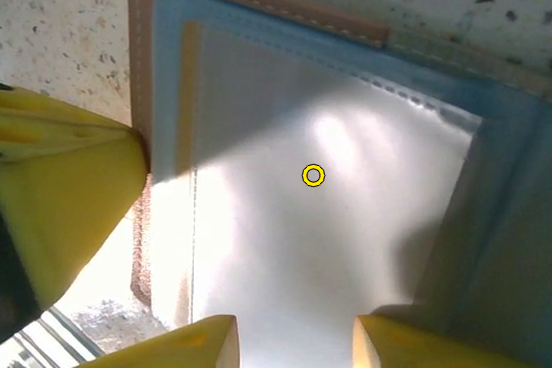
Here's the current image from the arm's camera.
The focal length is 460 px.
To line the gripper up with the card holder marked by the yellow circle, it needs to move 3 millimetres to the right.
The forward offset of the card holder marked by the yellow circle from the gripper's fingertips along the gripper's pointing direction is 8 millimetres.
